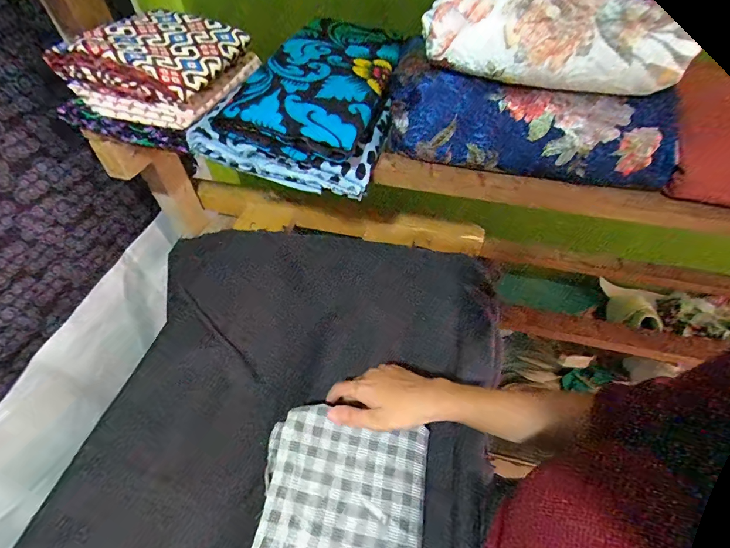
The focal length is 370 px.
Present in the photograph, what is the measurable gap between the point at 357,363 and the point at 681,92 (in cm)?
48.2

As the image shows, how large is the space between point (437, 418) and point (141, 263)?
63.4cm

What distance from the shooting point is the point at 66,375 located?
59.0 centimetres

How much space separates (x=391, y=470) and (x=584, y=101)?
41.8 centimetres

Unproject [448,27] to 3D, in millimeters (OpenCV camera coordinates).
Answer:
(74, -218, 326)

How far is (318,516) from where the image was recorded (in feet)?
1.166

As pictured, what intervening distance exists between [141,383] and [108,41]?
40.3cm

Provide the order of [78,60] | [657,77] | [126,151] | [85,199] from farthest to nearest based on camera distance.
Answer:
[85,199] > [126,151] > [78,60] > [657,77]

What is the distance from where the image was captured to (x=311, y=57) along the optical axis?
1.459ft

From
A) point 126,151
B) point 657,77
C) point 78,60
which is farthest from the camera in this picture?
point 126,151

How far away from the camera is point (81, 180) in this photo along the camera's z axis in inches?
22.34

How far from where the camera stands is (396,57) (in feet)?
1.565

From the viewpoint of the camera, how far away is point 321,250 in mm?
644

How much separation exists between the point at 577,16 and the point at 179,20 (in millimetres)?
457

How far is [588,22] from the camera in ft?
0.986

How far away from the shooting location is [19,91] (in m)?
0.463

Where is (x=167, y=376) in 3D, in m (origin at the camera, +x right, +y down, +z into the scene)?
(-0.264, 0.138, 0.492)

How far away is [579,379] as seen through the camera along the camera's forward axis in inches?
28.61

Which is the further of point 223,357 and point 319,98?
point 223,357

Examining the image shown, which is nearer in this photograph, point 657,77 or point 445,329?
point 657,77

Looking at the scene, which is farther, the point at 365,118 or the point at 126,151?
the point at 126,151

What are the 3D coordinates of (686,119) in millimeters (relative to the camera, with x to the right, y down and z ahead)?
(293, -140, 335)

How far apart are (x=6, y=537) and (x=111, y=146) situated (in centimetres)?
59.7
